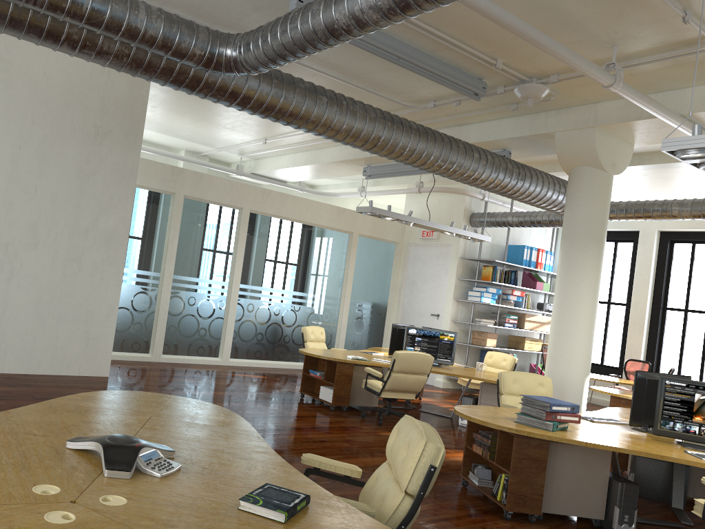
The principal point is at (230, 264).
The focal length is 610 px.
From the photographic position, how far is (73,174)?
8.35m

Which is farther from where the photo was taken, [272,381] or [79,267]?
[272,381]

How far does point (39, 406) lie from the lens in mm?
3443

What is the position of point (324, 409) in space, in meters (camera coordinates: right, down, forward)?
(1.32, 2.03, 8.55)

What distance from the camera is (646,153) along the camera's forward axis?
373 inches

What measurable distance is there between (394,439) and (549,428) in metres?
2.47

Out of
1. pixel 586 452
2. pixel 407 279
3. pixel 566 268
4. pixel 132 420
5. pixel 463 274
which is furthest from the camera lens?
pixel 407 279

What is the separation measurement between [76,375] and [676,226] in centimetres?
1252

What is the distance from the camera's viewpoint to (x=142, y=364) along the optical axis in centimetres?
1042

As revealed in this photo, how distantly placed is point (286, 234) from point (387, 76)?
508 centimetres

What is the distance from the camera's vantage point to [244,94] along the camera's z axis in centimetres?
598

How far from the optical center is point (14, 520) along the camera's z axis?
1.93 m

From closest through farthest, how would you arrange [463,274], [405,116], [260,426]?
[260,426], [405,116], [463,274]

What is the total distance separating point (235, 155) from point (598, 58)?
8.26 metres

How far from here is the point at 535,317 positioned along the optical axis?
1342cm

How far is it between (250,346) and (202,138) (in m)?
4.34

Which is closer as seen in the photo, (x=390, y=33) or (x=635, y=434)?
(x=635, y=434)

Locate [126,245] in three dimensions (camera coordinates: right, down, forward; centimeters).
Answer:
(-151, -27, 882)

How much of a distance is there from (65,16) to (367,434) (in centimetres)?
557

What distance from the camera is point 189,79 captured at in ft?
18.6

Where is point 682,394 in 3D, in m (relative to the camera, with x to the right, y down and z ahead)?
(3.81, 1.09, 5.15)

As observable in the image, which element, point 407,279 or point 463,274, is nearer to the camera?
point 463,274

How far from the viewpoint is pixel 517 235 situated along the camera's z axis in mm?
13973
